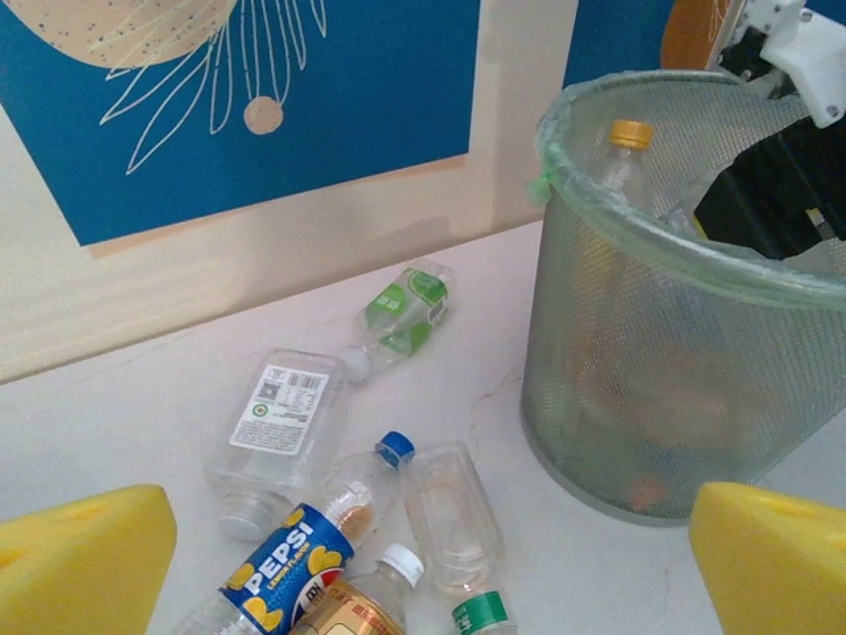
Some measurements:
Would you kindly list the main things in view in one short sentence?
I can see several plastic bottles, a mesh bin with a liner, blue wall art and yellow gripper fingers.
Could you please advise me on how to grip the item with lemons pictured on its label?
Gently, so it isn't crushed.
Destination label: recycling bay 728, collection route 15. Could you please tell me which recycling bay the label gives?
Bay 728.
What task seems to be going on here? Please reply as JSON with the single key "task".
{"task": "putting empty plastic bottles into a bin"}
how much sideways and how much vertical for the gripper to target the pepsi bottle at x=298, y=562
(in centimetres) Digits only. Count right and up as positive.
(-8.7, -22.7)
